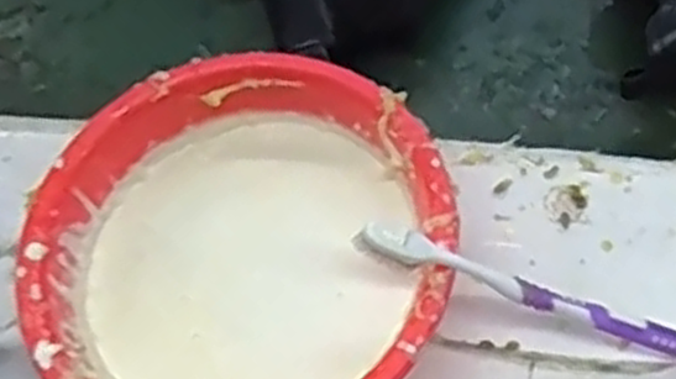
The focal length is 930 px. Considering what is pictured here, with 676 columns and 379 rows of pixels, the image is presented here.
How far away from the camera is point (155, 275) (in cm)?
46.4

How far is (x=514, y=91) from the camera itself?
0.567 metres

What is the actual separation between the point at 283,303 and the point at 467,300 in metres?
0.095

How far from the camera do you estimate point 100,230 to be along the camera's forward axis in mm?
480

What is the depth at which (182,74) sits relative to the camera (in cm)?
47.5

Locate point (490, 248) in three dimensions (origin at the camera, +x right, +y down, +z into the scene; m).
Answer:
(0.079, 0.031, 0.482)

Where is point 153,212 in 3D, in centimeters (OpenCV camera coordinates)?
(-9.1, 1.1, 48.1)

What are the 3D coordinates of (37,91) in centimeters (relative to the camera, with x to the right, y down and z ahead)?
(-19.0, -6.3, 62.2)

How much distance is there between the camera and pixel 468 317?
47.4 centimetres

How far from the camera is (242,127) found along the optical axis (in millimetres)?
492

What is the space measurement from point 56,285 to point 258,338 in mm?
94

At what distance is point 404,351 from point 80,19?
0.367 meters

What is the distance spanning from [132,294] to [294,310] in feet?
0.258

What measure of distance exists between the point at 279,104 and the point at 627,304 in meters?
0.206

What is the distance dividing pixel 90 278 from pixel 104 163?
56mm

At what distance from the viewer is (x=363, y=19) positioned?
563 millimetres

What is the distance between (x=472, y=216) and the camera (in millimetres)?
497

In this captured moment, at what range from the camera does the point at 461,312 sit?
47.5cm
